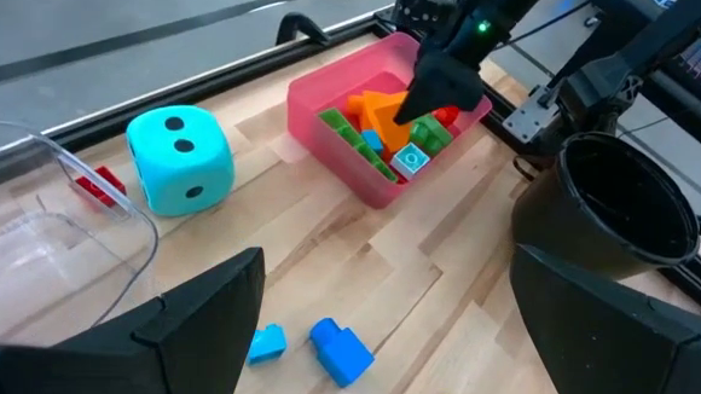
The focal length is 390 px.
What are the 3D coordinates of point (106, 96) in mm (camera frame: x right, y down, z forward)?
(-963, -399, 1541)

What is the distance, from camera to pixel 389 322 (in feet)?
1.333

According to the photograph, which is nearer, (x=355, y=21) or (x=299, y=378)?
(x=299, y=378)

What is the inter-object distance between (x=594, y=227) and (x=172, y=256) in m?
0.419

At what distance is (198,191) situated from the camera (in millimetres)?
378

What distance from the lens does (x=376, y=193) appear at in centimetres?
45.4

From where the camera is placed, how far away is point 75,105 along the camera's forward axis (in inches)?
58.26

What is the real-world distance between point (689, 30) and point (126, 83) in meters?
1.773

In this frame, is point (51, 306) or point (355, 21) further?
point (355, 21)

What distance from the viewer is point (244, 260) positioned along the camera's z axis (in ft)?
0.312

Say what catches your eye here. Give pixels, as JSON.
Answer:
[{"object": "clear tray", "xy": [38, 233]}]

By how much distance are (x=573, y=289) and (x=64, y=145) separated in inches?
18.25

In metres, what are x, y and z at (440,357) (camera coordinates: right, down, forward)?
(0.092, 0.164, 0.401)

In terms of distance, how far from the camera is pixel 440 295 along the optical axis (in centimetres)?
44.1

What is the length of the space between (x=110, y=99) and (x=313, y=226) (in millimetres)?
1484

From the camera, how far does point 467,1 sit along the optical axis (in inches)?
14.71

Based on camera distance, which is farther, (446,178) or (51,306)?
(446,178)

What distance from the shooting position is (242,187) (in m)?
0.442
